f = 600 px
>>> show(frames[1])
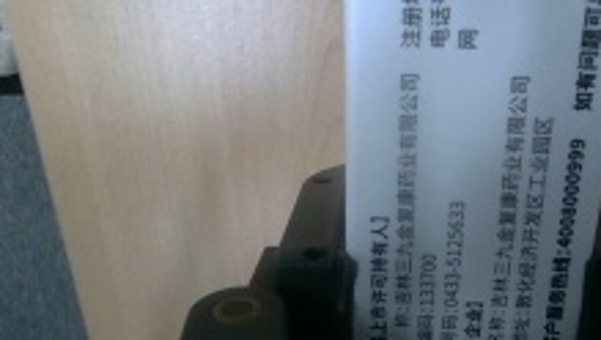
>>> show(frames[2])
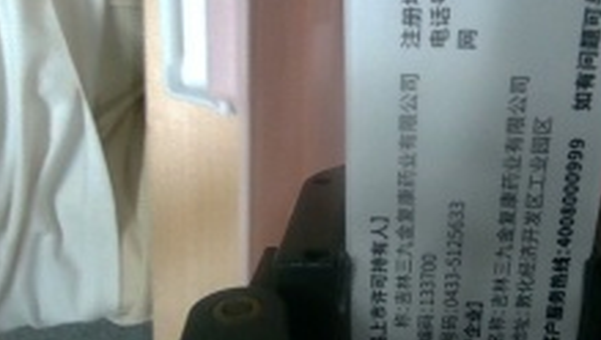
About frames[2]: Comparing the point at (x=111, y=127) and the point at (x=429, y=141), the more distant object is the point at (x=111, y=127).
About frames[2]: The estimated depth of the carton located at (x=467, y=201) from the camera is 0.068 metres.
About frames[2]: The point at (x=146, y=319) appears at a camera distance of 0.401 metres.
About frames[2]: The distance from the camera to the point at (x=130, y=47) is 0.342 metres.
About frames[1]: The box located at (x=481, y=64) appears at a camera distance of 0.062 metres.
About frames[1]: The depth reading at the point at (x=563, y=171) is 0.065 metres.
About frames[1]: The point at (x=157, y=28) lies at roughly 0.236 metres from the camera.
